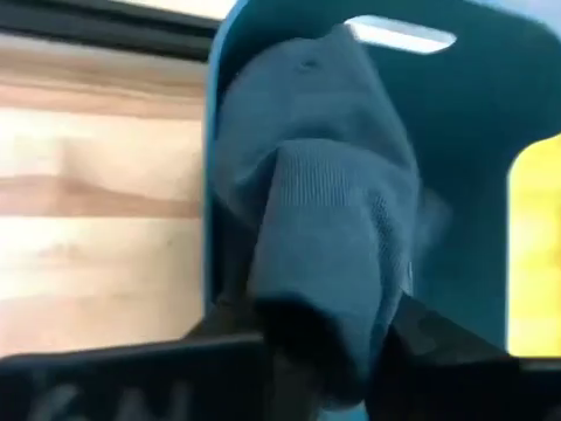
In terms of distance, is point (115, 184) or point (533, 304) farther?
point (533, 304)

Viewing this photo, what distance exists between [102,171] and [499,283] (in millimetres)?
245

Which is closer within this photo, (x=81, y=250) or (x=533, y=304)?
(x=81, y=250)

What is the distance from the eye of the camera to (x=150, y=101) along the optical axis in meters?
0.231

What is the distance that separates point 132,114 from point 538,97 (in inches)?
8.86

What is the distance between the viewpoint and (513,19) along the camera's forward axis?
0.163m

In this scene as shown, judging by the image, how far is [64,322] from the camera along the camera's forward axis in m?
0.214

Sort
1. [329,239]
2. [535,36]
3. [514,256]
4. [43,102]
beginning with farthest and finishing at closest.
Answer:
[514,256] > [43,102] > [535,36] > [329,239]

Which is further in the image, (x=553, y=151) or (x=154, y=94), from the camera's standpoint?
(x=553, y=151)

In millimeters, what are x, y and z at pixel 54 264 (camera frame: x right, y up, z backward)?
(-125, -30, -213)

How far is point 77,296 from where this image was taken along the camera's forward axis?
0.216 meters

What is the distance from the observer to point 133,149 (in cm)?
22.7

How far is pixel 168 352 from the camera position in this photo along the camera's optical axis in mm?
41

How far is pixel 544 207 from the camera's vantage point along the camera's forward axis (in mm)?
338

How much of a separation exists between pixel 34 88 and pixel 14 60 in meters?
0.017

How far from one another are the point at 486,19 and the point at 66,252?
0.798ft

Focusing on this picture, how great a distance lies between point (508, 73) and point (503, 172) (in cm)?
6.0

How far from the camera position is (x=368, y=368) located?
76 mm

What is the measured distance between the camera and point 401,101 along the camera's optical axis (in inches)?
9.04

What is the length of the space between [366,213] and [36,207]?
0.651ft

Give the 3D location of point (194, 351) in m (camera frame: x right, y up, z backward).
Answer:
(-0.009, -0.015, -0.041)

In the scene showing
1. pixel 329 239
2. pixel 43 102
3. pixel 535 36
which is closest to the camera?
pixel 329 239

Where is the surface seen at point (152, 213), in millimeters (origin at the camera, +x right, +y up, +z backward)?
(-76, -2, -230)
